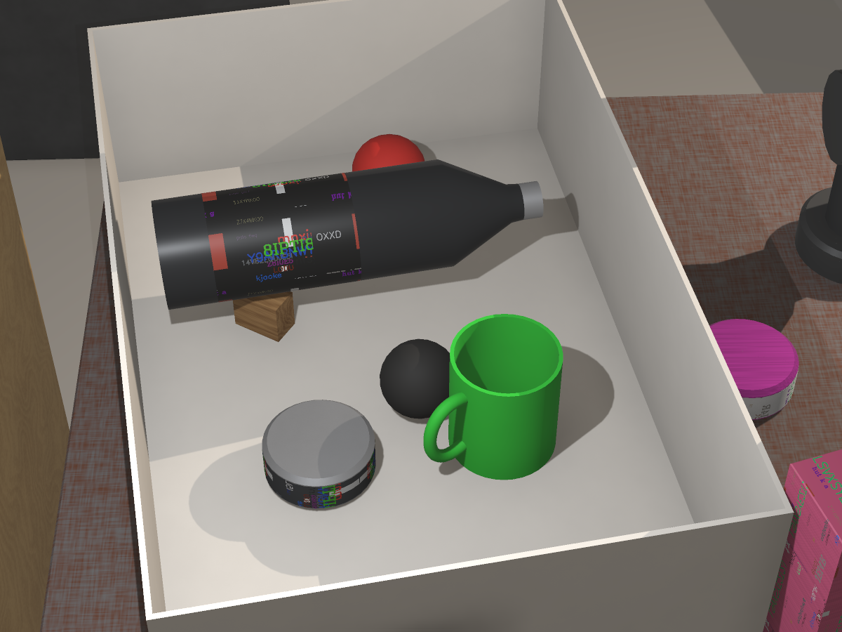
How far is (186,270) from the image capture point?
1.271 metres

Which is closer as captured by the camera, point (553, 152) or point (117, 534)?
point (117, 534)

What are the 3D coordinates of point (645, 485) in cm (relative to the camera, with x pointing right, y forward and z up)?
(17.1, 124.4, -12.9)

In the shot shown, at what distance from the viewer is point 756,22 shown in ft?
9.973

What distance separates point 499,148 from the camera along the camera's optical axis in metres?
1.524

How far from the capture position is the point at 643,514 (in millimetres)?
1225

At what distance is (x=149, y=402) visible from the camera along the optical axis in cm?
130.4

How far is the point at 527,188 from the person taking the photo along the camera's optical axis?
4.377ft

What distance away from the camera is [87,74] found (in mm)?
2638

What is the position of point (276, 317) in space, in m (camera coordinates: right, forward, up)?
(-0.117, 1.329, -0.001)

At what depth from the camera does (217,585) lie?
3.874 ft

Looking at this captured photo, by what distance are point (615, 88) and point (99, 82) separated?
1668mm

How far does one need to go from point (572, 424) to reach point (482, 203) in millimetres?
189

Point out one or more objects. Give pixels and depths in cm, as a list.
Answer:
- bottle (330, 229): 128.2 cm
- ball (416, 378): 124.9 cm

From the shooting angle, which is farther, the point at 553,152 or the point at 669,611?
the point at 553,152

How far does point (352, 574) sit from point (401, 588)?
0.202 meters

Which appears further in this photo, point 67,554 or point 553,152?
point 553,152

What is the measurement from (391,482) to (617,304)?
25.0 cm
